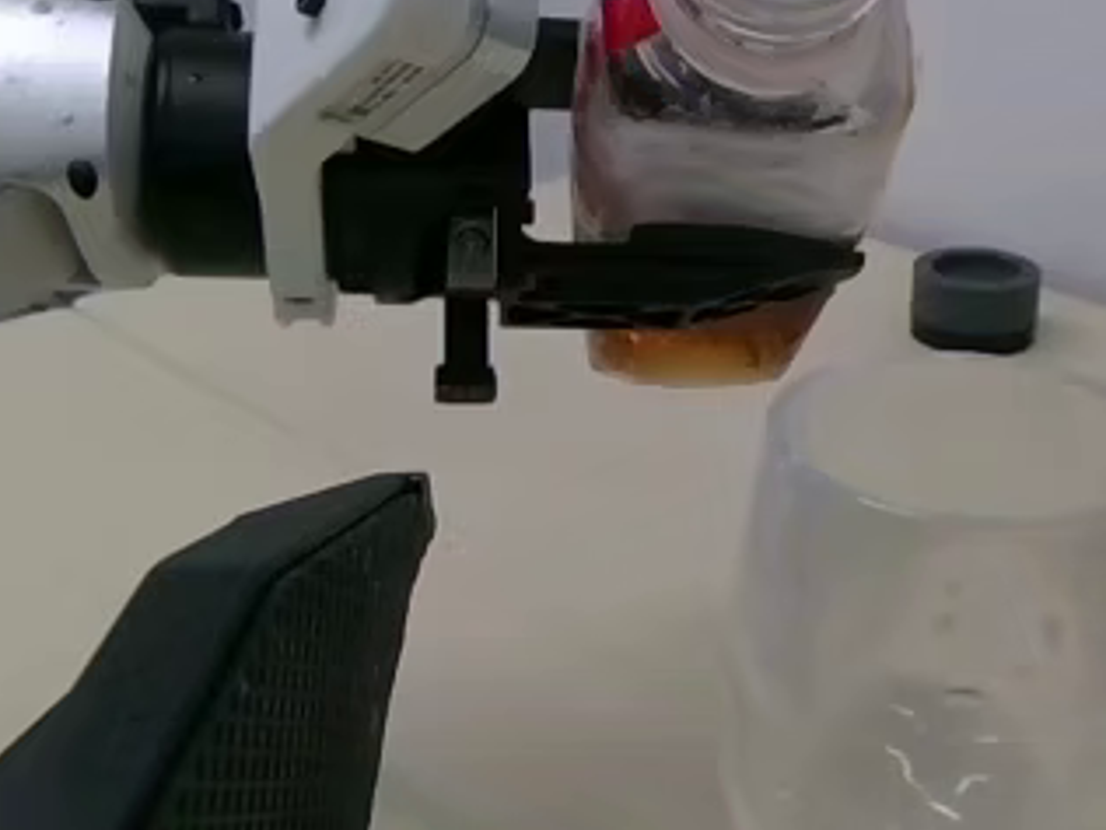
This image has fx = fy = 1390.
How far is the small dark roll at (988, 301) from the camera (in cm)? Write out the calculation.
True size ≈ 6.0 cm
Edge pixels: (913, 295), (1038, 305)
Apparent size = √((1038 − 913)² + (305 − 295)²) = 125 px
Distance from the camera = focal length × true size / apparent size = 1390 × 6.0 / 125 = 66.7 cm
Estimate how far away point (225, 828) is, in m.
0.07
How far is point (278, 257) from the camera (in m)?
0.25
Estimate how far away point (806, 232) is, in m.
0.26
